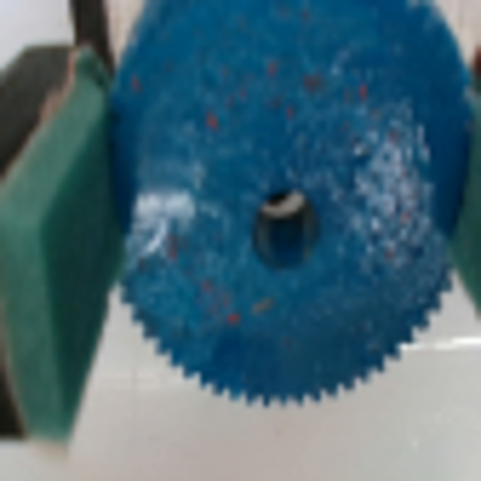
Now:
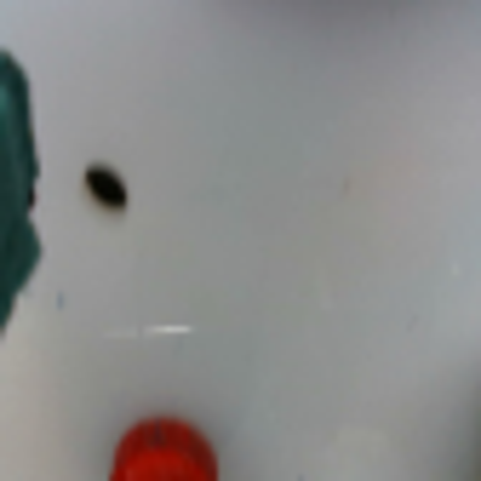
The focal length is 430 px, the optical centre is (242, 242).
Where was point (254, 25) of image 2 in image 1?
out of view
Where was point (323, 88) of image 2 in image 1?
out of view
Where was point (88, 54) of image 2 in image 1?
out of view
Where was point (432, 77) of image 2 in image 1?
out of view
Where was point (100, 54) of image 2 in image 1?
out of view
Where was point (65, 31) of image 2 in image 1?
out of view
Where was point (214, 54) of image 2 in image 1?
out of view
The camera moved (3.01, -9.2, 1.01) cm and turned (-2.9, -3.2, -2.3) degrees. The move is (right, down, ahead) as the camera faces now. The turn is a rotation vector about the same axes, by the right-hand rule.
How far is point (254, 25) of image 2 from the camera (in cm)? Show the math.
Match in image 1: out of view, so can't triangulate
Estimated depth ≈ 24.9 cm
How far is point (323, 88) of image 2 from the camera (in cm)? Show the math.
Match in image 1: out of view, so can't triangulate
Estimated depth ≈ 25.8 cm
